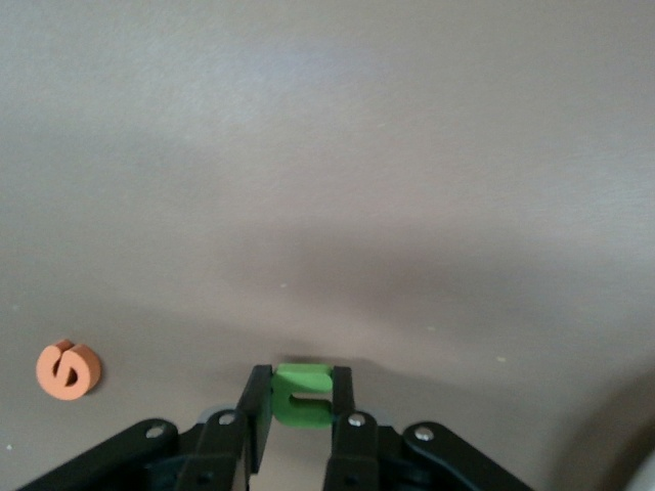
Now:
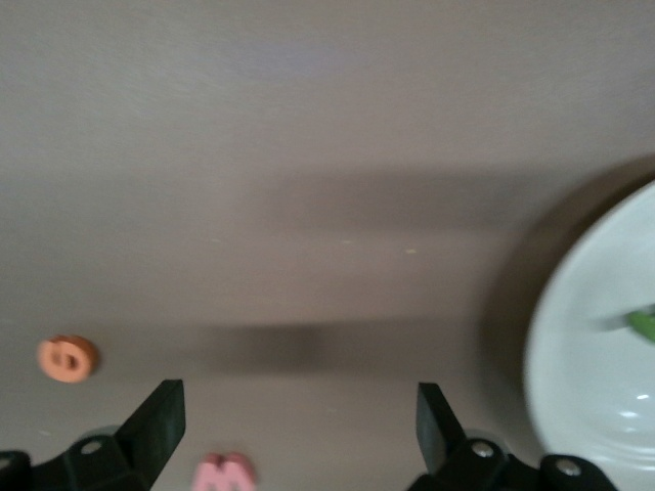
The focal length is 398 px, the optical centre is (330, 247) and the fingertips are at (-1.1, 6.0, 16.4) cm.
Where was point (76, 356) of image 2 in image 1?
[79, 371]
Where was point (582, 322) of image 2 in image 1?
out of view
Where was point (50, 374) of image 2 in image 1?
[44, 387]
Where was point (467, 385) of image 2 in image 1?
out of view
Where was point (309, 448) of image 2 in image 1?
out of view
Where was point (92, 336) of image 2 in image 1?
[100, 350]
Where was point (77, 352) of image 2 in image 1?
[81, 366]
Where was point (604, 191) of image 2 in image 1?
out of view
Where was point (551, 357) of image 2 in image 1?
out of view
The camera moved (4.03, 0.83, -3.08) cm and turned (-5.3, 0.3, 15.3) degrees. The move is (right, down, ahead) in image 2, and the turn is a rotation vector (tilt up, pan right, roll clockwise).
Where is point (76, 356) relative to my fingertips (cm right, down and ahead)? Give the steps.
Same point in image 1: (79, 371)
Lens distortion: small
Without the rotation = (79, 371) rotated by (5.3, -0.3, -15.3) degrees = (120, 392)
Disparity in x = 120 − 76 = 44 px
Pixels from centre = 120 − 330 = -210 px
Depth = (focal length × move right − pixels from centre × move ahead) ÷ disparity = (398 × 4.03 − (-210) × (-3.08)) ÷ 44 = (1603.94 − 646.8) ÷ 44 = 957.14 ÷ 44 = 21.8 cm
Right of the camera ≈ -14.1 cm
Down from the camera ≈ 6.1 cm
Offset = (right, down, depth) − fingertips = (-14.1, 6.1, 21.8) − (-1.1, 6.0, 16.4) = (-13.0, 0.1, 5.4) cm
If I closed now, would that point be between the fingertips? no
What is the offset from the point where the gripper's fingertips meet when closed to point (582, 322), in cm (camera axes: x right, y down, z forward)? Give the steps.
Same point in image 1: out of view, so can't triangulate
Depth by eye ≈ 20.6 cm
Right of the camera ≈ 13.3 cm
Down from the camera ≈ 4.0 cm
Offset = (right, down, depth) − fingertips = (13.3, 4.0, 20.6) − (-1.1, 6.0, 16.4) = (14.4, -2.0, 4.2) cm
If I closed now, would that point be between the fingertips? no
